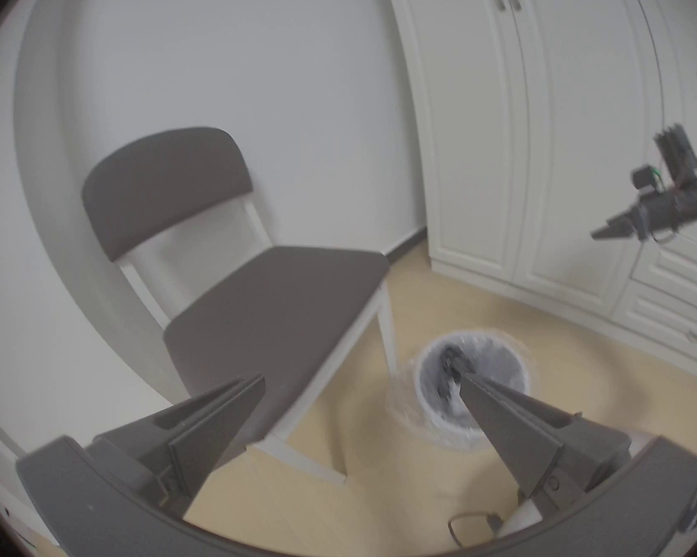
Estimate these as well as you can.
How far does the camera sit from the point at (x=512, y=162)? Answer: Approx. 19.8 in.
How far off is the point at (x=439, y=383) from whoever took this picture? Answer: Approx. 16.5 in.
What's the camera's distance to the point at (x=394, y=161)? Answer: Approx. 37.8 in.
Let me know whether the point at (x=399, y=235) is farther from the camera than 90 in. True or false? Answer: False.
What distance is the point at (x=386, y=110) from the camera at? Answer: Approx. 32.2 in.
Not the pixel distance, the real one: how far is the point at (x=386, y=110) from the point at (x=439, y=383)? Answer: Approx. 42.4 in.
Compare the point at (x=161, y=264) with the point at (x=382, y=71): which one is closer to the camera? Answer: The point at (x=161, y=264).
